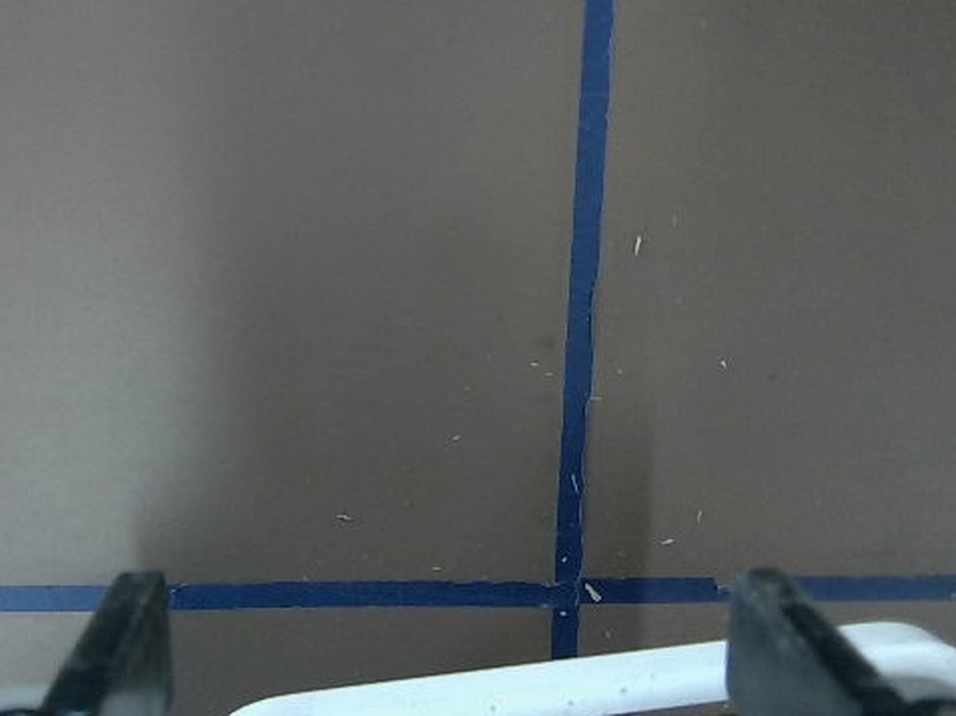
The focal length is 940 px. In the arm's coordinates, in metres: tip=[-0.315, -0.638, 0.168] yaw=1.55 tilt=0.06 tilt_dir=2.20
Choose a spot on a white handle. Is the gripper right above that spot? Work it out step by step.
White handle: at (566, 712)
Where the gripper would land: (400, 383)
Error right in the image: about 0.025 m
Error up in the image: about -0.036 m
Image right, in the arm's axes = (cos(yaw), sin(yaw)) = (cos(1.55), sin(1.55)) = (0.021, 1.000)
Image up, in the arm's axes = (-sin(yaw), cos(yaw)) = (-1.000, 0.021)
Move = error right * image right + error up * image up = 0.025 * (0.021, 1.000) + (-0.036) * (-1.000, 0.021) = (0.037, 0.024) m
Goal = tip + move = (-0.315, -0.638) + (0.037, 0.024) = (-0.278, -0.614) m
Length of the move = sqrt(0.037^2 + 0.024^2) = 0.044 m
Lined up (within 0.02 m)? 0.044 >= 0.02, so no
